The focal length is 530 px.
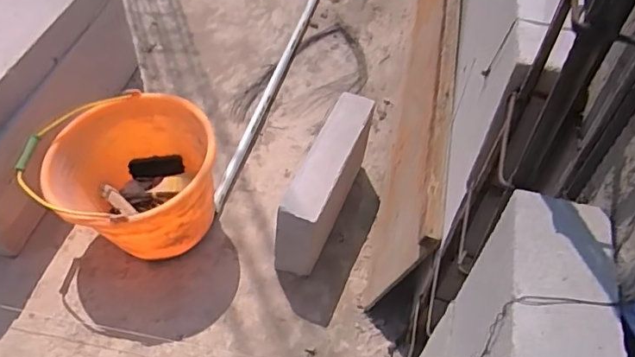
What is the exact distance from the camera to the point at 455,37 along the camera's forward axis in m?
1.018

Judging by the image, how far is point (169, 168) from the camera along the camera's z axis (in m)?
1.086

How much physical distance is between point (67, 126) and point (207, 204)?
0.285 metres

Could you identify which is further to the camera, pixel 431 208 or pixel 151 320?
pixel 151 320

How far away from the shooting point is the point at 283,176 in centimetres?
119.1

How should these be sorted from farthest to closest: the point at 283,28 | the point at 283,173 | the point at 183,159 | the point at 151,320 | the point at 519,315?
1. the point at 283,28
2. the point at 283,173
3. the point at 183,159
4. the point at 151,320
5. the point at 519,315

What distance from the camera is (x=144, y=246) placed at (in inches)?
38.04

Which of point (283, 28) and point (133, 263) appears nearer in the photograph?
point (133, 263)

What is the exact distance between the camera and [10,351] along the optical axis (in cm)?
93.2

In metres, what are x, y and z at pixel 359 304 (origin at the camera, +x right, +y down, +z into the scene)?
(0.079, 0.239, 1.008)

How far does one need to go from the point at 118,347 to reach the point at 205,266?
208 millimetres

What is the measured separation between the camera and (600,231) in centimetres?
39.7

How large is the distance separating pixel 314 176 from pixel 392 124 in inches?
15.45

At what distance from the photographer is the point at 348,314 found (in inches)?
39.16

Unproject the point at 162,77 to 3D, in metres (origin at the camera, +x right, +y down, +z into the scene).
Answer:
(-0.395, -0.258, 1.366)

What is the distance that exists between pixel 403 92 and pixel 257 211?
0.484 m

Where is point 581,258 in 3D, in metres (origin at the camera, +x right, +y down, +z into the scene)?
(0.191, 0.058, 0.384)

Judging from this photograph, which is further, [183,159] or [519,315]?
[183,159]

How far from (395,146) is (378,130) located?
93mm

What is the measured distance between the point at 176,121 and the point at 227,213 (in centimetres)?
21.4

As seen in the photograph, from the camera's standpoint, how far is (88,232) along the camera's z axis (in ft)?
3.478

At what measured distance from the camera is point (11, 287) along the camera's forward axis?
993 millimetres

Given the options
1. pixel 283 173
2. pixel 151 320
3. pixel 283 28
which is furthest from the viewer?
pixel 283 28
